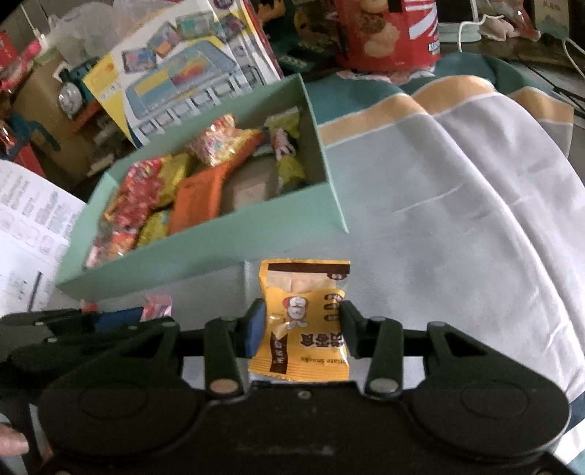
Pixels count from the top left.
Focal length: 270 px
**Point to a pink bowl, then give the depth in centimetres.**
This image doesn't seem to have a pink bowl in it.

**Do you have the yellow snack packet in sight?**
yes

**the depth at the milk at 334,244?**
I can't find the milk in this picture.

**Find the distance between the spot at pixel 423,53 and the spot at pixel 403,269.**
about 34.9 cm

